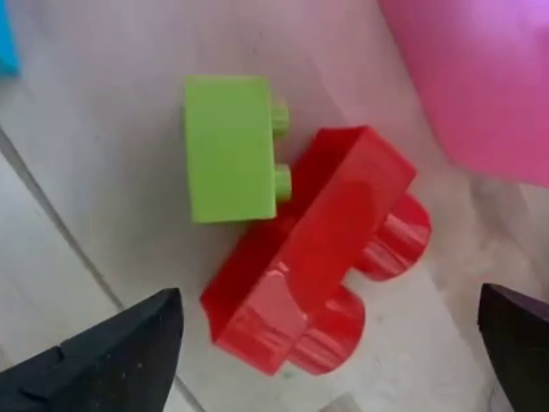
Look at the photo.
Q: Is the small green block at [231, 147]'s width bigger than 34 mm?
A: No.
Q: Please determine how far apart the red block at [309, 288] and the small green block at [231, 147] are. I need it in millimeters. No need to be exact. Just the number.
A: 38
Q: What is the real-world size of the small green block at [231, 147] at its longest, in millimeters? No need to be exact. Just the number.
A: 32
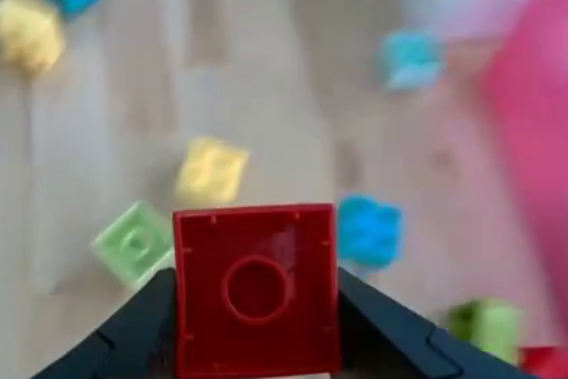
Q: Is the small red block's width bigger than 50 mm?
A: No.
